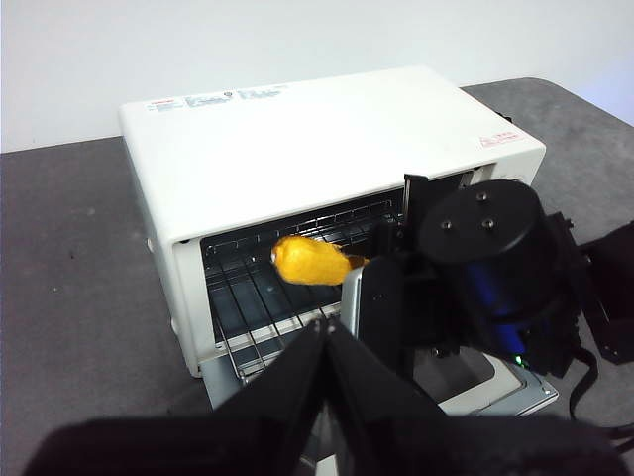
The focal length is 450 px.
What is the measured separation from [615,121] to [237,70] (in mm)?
755

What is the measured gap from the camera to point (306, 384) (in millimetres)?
90

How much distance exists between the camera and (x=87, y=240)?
1.883ft

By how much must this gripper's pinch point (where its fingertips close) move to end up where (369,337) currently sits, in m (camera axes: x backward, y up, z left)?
(-0.102, -0.020, -0.021)

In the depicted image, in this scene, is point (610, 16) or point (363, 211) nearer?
point (363, 211)

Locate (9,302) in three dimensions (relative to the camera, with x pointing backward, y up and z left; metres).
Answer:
(-0.494, -0.070, 0.345)

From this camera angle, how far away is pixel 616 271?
196 mm

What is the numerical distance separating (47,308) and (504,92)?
933 mm

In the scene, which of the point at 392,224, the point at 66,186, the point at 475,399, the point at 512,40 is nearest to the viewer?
the point at 392,224

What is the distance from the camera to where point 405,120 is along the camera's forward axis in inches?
17.15

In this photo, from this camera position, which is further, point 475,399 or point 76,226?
point 76,226

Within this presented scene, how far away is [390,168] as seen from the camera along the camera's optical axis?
1.224ft

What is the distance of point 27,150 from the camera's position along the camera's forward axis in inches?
28.06

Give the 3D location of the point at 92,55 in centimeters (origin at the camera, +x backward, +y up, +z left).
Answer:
(-66.0, 26.8, 33.8)

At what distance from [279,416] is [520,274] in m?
0.156

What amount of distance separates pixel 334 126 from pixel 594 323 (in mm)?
283

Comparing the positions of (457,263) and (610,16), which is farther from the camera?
(610,16)

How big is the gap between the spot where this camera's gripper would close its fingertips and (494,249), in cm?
10.5

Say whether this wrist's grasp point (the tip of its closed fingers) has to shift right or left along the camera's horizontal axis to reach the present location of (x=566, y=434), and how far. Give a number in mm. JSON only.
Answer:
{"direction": "right", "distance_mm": 28}

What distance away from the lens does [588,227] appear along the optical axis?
2.161ft

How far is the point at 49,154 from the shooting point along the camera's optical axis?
708mm

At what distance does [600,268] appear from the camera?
0.671 ft

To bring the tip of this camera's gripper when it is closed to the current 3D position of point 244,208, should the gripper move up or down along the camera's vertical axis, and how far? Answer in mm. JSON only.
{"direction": "up", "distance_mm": 51}

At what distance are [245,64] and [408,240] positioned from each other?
596 millimetres

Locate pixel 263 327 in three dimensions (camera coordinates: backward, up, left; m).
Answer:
(-0.426, -0.084, 0.058)

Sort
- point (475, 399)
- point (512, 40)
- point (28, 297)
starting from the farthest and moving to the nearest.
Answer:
point (512, 40), point (28, 297), point (475, 399)

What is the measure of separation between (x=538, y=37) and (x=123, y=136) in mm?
893
